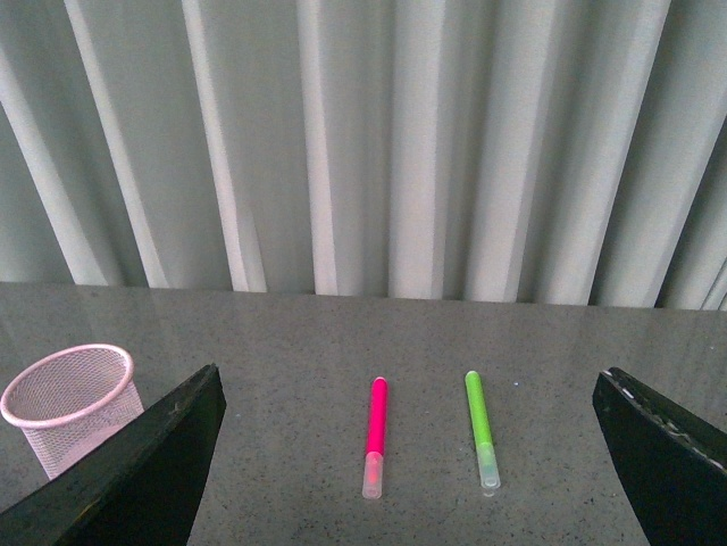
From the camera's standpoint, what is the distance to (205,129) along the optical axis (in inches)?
21.30

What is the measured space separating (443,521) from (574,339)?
1.031 ft

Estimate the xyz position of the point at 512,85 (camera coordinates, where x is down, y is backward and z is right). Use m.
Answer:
(-0.217, -0.507, 0.168)

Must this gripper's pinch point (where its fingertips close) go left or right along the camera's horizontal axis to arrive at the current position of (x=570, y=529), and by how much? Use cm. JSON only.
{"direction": "right", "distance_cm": 15.2}

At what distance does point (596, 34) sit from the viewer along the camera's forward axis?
0.492m

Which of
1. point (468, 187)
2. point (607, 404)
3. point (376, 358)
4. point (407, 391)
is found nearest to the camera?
point (607, 404)

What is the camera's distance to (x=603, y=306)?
63.3cm

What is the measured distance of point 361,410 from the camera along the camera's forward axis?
458 millimetres

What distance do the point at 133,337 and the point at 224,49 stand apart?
14.35 inches

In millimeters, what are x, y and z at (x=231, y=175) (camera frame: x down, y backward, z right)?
(-128, -565, -166)

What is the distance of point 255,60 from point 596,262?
50.1cm

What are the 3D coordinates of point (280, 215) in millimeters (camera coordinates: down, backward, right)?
(-88, -635, -118)

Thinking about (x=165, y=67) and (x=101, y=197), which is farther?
(x=101, y=197)

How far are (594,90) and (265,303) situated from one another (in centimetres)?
49.1

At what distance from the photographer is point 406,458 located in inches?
15.99

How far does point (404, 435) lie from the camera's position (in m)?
0.429

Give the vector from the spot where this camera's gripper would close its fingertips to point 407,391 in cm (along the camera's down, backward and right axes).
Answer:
(9.8, -38.0, 3.8)

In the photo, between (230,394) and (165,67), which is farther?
(165,67)

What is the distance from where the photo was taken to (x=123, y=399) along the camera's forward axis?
1.107 feet

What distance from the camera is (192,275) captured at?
0.698 m

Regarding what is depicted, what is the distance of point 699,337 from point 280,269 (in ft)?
1.861

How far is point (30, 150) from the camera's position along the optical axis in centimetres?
57.6

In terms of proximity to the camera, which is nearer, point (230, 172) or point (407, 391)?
point (407, 391)

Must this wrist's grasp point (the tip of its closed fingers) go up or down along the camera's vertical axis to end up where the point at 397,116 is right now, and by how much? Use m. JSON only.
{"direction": "up", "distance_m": 0.217}

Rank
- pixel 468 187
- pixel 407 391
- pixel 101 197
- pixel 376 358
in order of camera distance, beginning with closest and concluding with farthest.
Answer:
pixel 407 391, pixel 376 358, pixel 468 187, pixel 101 197

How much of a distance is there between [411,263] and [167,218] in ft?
1.138

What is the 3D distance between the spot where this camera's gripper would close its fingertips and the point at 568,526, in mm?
337
